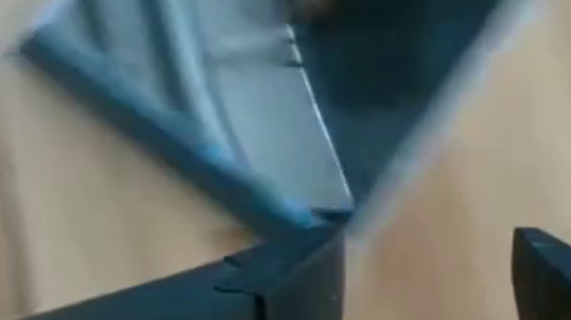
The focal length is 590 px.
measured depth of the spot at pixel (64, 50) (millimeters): 208
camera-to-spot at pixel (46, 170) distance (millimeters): 201
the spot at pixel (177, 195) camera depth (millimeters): 198
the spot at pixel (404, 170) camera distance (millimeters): 195
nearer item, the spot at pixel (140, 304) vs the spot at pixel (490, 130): spot at pixel (140, 304)
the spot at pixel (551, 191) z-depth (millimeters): 191
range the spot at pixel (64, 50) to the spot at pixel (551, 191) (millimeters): 171
